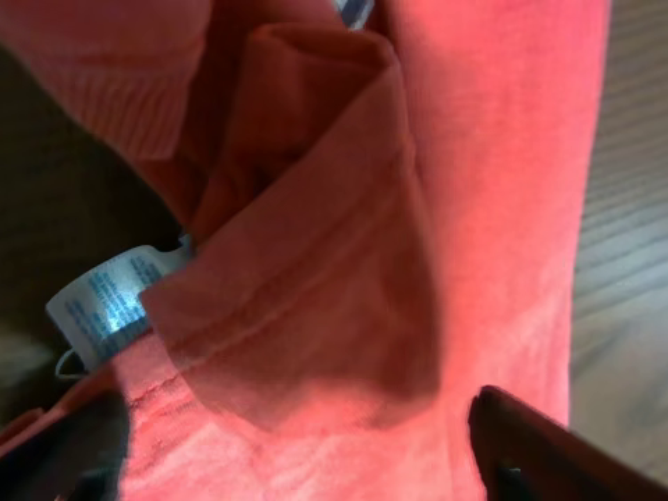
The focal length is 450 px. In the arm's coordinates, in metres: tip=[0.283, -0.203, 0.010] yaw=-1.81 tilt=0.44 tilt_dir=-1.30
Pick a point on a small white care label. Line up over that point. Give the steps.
Small white care label: at (110, 306)
Spot straight below the gripper: (290, 401)
Gap right in the image: about -0.034 m
Gap up in the image: about 0.022 m
Image right, in the arm's axes = (cos(yaw), sin(yaw)) = (cos(-1.81), sin(-1.81)) = (-0.237, -0.972)
Image up, in the arm's axes = (-sin(yaw), cos(yaw)) = (0.972, -0.237)
Move = gap right * image right + gap up * image up = -0.034 * (-0.237, -0.972) + 0.022 * (0.972, -0.237) = (0.029, 0.028) m
Target = tip + move = (0.283, -0.203) + (0.029, 0.028) = (0.312, -0.175) m
Length of the move = sqrt(0.029^2 + 0.028^2) = 0.040 m
Lined up before moving (within 0.02 m)? 0.040 >= 0.02, so no
